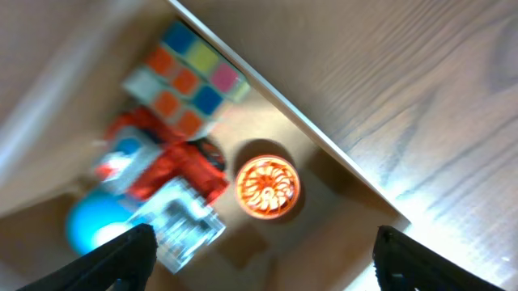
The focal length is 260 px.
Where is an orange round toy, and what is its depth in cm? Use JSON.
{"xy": [268, 188], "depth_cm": 21.3}
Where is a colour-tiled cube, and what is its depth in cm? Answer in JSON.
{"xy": [184, 73], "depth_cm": 16.6}
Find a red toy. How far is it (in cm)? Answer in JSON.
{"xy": [174, 166], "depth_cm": 17.1}
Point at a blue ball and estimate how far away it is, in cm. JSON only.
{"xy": [93, 225], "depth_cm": 18.1}
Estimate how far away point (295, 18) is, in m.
0.217
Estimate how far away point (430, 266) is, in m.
0.063
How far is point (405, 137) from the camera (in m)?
0.227
